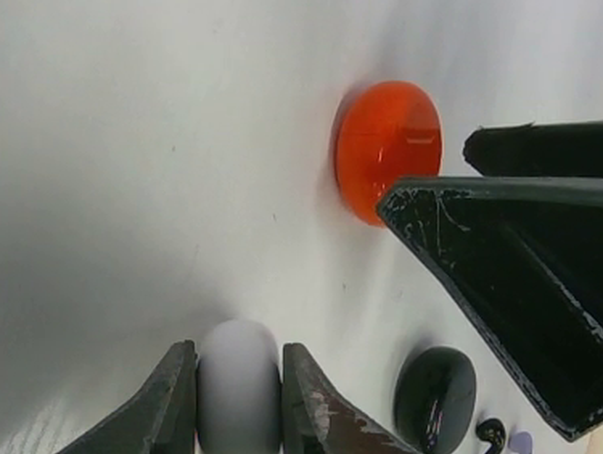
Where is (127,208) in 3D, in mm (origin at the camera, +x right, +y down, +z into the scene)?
(-41, -4, 145)

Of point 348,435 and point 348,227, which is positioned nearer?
point 348,435

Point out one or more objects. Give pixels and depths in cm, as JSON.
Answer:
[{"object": "lavender earbud", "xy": [521, 451], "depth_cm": 39.0}, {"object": "white round case", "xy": [240, 424], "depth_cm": 13.1}]

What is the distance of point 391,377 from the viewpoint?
10.21 inches

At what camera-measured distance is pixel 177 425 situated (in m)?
0.097

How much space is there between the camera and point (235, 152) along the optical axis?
17.4 cm

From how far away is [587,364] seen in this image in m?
0.161

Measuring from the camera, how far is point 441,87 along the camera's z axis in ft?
0.890

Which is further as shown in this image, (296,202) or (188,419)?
(296,202)

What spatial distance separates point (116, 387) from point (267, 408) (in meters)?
0.039

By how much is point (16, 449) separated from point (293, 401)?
6.3cm

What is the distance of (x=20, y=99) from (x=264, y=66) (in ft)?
0.250

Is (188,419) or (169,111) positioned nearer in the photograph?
(188,419)

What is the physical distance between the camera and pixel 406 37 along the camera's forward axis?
24.4 centimetres

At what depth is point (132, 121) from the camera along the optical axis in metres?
0.145

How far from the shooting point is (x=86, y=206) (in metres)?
0.136

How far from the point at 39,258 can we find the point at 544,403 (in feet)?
0.415

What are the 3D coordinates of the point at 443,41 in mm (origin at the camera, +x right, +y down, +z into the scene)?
(58, -76, 269)
